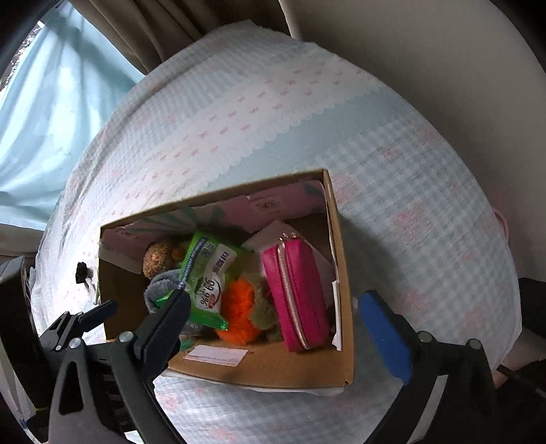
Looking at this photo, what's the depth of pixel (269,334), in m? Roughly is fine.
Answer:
Maybe 0.20 m.
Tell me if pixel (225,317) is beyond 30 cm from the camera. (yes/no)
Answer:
No.
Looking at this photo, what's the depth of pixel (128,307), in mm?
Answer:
238 mm.
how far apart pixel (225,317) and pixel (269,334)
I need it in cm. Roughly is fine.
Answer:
The distance is about 5 cm.
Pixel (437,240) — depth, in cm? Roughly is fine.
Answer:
That's 19 cm.
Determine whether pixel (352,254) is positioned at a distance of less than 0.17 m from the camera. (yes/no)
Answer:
No.
